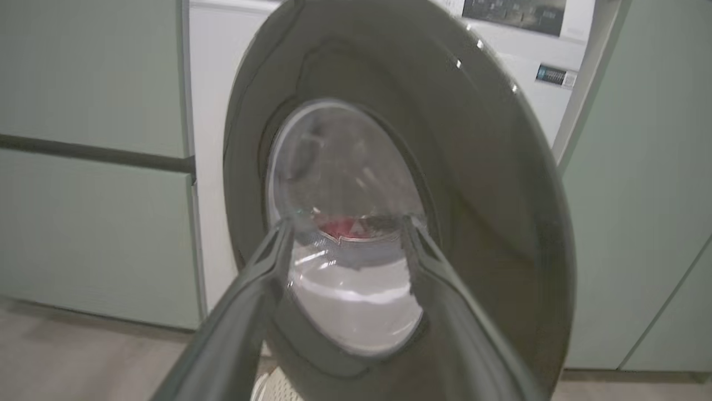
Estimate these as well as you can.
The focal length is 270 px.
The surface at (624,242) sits 21 inches from the camera.
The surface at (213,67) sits 16 inches from the camera.
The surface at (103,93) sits 17 inches from the camera.
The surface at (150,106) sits 17 inches from the camera.
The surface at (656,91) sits 17 inches from the camera.
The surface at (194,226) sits 21 inches from the camera.
